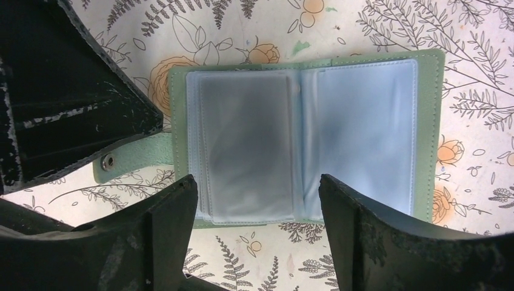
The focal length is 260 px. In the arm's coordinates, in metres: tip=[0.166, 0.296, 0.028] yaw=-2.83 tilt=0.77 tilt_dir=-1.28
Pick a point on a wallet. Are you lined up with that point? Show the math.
Wallet: at (279, 123)
Spot straight below the gripper: (257, 175)
Error right in the picture: about 0.012 m
Error up in the picture: about 0.032 m
Picture right, in the arm's axes = (cos(yaw), sin(yaw)) = (cos(-2.83), sin(-2.83)) = (-0.952, -0.307)
Picture up, in the arm's axes = (-sin(yaw), cos(yaw)) = (0.307, -0.952)
Move = error right * picture right + error up * picture up = 0.012 * (-0.952, -0.307) + 0.032 * (0.307, -0.952) = (-0.002, -0.034) m
Goal = tip + move = (0.166, 0.296) + (-0.002, -0.034) = (0.164, 0.262) m
Distance to move = sqrt((-0.002)^2 + (-0.034)^2) = 0.034 m
Lined up (within 0.02 m)? 0.034 >= 0.02, so no
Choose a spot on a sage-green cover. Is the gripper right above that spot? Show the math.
Sage-green cover: at (148, 154)
Spot straight below the gripper: (257, 175)
Error right in the picture: about -0.069 m
Error up in the picture: about 0.013 m
Picture right, in the arm's axes = (cos(yaw), sin(yaw)) = (cos(-2.83), sin(-2.83)) = (-0.952, -0.307)
Picture up, in the arm's axes = (-sin(yaw), cos(yaw)) = (0.307, -0.952)
Move = error right * picture right + error up * picture up = -0.069 * (-0.952, -0.307) + 0.013 * (0.307, -0.952) = (0.070, 0.009) m
Goal = tip + move = (0.166, 0.296) + (0.070, 0.009) = (0.236, 0.305) m
Distance to move = sqrt(0.070^2 + 0.009^2) = 0.071 m
Lined up (within 0.02 m)? 0.071 >= 0.02, so no
